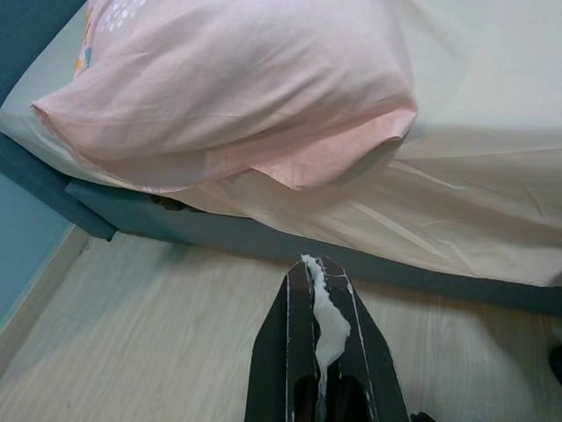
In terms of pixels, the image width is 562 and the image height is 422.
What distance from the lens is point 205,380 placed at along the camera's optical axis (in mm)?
716

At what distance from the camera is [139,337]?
806mm

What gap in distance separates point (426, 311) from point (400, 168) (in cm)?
38.6

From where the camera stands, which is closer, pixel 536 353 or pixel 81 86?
pixel 81 86

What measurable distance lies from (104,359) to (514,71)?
91.2cm

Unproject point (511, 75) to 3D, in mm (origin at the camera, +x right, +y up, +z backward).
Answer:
(228, 137, -358)

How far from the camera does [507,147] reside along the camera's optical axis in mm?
336

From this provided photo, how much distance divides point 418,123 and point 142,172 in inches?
12.24

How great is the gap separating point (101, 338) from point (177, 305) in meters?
0.200

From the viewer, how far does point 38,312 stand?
0.902m

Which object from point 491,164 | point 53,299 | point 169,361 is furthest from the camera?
point 53,299

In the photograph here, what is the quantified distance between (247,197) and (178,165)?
4.42 inches

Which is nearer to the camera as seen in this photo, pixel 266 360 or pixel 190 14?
pixel 266 360

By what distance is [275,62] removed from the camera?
12.49 inches

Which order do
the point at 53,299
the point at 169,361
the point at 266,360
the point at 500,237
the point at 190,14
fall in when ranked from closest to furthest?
1. the point at 266,360
2. the point at 190,14
3. the point at 500,237
4. the point at 169,361
5. the point at 53,299

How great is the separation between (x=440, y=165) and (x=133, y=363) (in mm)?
745

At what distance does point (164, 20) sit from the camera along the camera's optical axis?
31.1 centimetres

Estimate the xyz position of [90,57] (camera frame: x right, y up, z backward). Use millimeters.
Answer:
(-197, 154, -357)

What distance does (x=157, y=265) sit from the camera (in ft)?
2.956

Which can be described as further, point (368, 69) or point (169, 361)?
point (169, 361)

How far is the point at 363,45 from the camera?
31.4 centimetres

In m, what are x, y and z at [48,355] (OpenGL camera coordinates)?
(-0.564, -0.345, -0.845)

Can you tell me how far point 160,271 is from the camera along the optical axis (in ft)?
2.917
